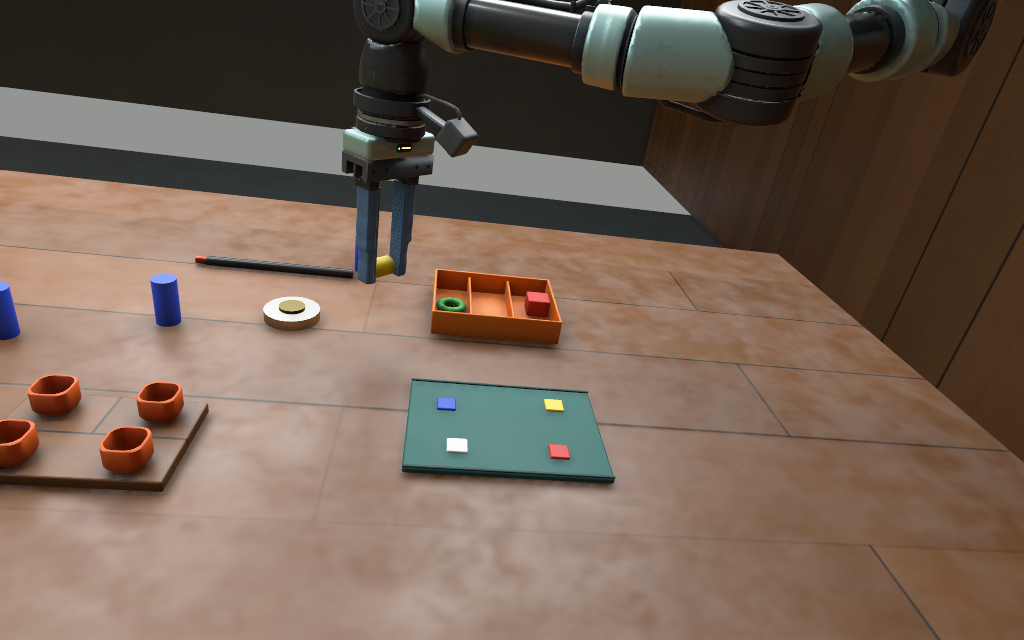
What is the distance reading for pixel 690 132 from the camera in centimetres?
469.4

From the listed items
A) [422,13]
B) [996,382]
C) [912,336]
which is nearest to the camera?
[422,13]

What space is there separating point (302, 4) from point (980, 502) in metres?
5.470

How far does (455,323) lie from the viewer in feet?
2.369

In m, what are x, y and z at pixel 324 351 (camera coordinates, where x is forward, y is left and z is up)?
(0.662, 0.196, -0.033)

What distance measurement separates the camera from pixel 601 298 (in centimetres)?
88.0

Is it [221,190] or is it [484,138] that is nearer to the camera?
[221,190]

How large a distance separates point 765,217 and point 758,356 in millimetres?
3006

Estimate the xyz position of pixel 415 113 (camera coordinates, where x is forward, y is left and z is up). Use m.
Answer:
(0.562, 0.086, 0.183)

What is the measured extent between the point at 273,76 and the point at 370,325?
5166 mm

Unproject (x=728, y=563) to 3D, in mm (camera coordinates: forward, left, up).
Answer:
(480, -164, -185)

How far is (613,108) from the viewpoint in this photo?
5.477m

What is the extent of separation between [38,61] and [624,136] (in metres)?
4.767

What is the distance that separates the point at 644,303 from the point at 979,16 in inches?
18.40

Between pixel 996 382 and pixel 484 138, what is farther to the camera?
pixel 484 138

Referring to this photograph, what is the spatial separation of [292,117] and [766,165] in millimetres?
3800

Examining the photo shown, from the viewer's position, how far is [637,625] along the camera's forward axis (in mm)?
421

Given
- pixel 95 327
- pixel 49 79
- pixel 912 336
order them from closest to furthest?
pixel 95 327
pixel 912 336
pixel 49 79

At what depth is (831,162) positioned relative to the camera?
297.0cm

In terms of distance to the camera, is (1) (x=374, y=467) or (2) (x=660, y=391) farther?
(2) (x=660, y=391)

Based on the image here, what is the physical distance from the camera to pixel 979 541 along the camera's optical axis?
54.3 cm

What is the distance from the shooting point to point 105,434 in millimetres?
495

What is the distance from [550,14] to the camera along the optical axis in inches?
19.70
